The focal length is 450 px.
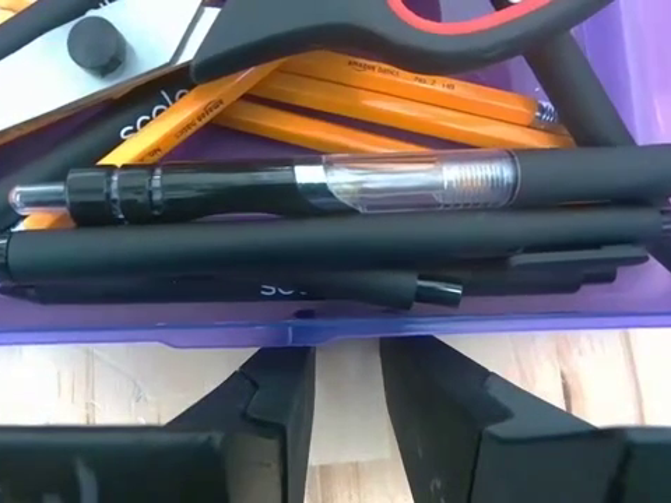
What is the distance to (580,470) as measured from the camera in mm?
42

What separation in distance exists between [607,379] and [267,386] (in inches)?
3.70

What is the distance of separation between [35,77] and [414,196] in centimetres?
7.5

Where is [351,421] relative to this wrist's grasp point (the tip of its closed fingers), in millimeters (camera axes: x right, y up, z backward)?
(0, -22, -1)

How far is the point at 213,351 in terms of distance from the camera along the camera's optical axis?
109mm

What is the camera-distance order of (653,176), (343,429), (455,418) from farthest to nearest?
1. (343,429)
2. (653,176)
3. (455,418)

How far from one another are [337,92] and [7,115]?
67 mm

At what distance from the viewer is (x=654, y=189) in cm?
8.9

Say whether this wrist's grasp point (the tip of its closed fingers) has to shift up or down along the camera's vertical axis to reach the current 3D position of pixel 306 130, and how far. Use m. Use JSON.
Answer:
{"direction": "up", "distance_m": 0.047}

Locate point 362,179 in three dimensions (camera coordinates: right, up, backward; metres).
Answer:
(0.005, 0.013, -0.083)

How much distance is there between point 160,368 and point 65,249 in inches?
1.62

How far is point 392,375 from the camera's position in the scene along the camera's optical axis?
0.313 ft

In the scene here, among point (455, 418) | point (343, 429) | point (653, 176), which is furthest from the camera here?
point (343, 429)

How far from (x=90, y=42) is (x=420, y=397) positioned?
86 mm

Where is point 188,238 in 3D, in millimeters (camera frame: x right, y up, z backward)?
(-27, 2, -82)

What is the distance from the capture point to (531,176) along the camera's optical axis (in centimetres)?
8.6

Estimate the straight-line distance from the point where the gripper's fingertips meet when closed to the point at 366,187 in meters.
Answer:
0.041

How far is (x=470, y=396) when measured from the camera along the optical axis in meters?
0.068

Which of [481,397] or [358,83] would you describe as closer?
[481,397]

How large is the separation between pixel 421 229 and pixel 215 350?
0.059 metres

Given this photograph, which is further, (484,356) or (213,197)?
(484,356)

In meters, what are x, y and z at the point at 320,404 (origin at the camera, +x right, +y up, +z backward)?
(-0.004, -0.037, -0.111)

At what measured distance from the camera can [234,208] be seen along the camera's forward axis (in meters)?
0.083

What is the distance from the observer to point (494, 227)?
8.6 cm

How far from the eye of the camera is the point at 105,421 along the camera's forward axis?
105 millimetres

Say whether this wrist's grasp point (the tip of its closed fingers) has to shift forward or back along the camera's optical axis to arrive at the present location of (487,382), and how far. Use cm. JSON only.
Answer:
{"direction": "back", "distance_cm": 3.7}

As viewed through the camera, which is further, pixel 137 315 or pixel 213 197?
pixel 137 315
